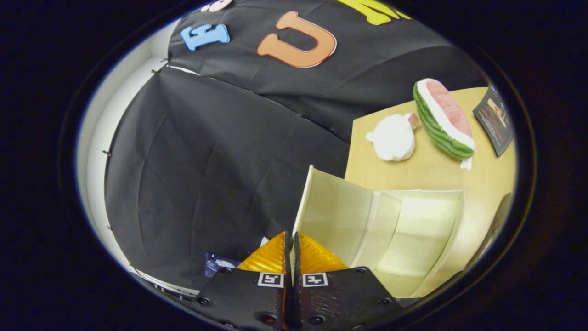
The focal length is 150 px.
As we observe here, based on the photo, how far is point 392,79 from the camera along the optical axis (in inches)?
16.85

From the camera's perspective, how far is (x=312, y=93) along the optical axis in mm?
713

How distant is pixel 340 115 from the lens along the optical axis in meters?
0.818

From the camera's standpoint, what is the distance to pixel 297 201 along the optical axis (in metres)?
0.963

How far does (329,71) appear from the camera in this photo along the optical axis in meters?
0.536

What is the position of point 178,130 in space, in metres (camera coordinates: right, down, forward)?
(-0.685, -0.250, 0.612)

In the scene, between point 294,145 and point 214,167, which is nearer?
point 214,167

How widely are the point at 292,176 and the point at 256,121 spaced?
0.455 metres

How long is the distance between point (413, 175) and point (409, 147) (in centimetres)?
11.0

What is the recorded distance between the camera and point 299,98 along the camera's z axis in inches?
30.42

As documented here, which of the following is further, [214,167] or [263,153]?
[263,153]

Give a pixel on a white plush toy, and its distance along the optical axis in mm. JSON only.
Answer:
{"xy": [392, 138], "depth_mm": 371}

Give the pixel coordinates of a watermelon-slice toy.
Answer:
(443, 119)

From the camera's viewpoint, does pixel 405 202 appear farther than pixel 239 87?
No

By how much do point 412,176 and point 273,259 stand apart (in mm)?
482

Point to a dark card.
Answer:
[494, 119]

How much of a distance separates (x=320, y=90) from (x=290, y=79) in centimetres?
17.5

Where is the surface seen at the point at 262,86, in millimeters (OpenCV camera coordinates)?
(-211, -559, 739)

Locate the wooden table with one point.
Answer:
[477, 184]

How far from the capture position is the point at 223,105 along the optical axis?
28.99 inches

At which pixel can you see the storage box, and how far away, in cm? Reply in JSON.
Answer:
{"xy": [413, 220], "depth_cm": 27.7}

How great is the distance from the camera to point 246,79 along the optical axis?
693 millimetres
